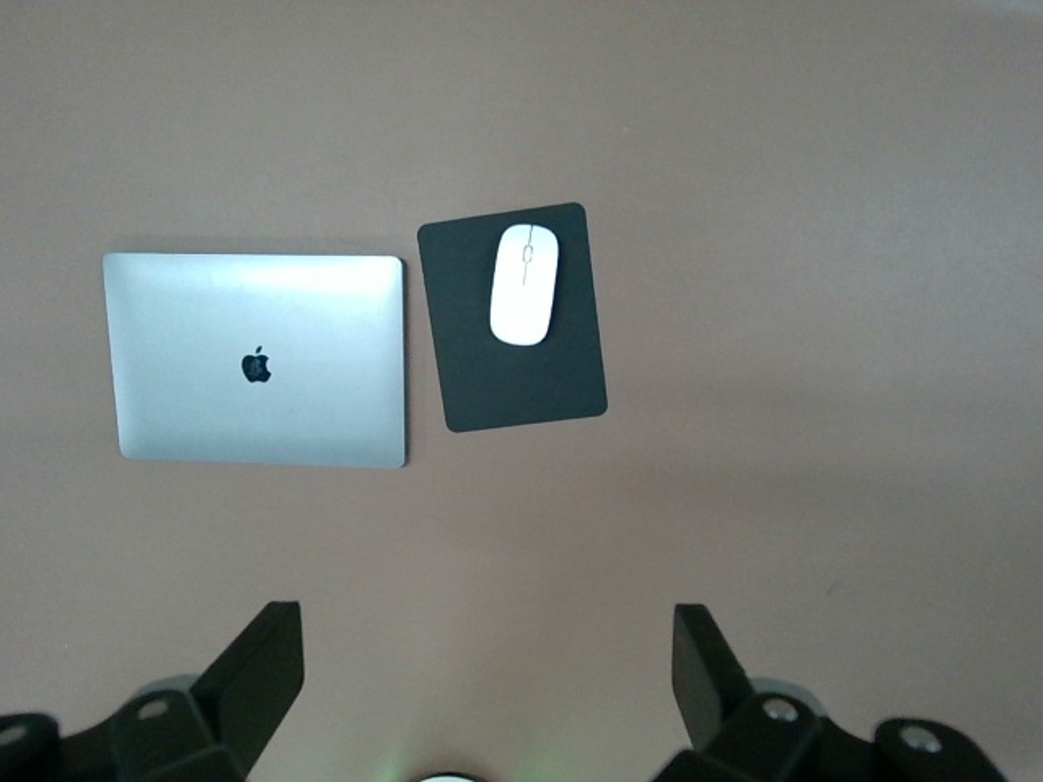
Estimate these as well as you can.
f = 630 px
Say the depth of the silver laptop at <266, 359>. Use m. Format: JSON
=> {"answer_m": 0.634}
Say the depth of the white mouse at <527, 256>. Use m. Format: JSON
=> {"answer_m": 0.592}
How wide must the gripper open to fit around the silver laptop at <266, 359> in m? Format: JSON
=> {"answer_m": 0.209}
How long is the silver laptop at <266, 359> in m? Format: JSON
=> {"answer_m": 0.304}
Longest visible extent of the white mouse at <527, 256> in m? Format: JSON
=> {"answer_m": 0.113}
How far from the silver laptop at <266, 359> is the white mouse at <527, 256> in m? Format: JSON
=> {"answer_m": 0.281}
